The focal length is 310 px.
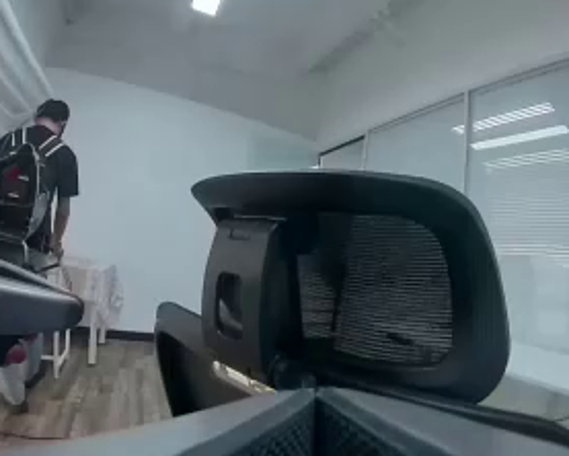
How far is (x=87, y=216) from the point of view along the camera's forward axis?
99.96 inches

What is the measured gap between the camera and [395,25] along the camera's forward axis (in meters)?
2.328

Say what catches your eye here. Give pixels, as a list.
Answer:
- backrest (358, 282)
- person (66, 171)

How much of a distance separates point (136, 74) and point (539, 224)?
3.327 meters

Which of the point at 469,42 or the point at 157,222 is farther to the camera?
the point at 157,222

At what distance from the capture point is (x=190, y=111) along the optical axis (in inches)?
113.89

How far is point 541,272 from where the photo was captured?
1186 millimetres

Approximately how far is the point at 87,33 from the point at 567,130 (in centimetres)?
379.1

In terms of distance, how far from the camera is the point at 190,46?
9.297 ft

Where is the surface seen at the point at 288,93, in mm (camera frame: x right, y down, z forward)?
(31, -1443, 3196)

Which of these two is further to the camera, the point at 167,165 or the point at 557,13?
the point at 167,165

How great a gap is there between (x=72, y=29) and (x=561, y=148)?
3919mm

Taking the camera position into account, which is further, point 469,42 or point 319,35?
point 319,35

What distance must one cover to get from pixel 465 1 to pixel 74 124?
3.299m

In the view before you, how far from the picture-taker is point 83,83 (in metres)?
2.527

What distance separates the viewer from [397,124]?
2236mm

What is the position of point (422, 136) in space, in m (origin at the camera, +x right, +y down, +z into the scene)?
(0.947, -0.647, 1.996)

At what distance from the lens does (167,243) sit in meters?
2.787
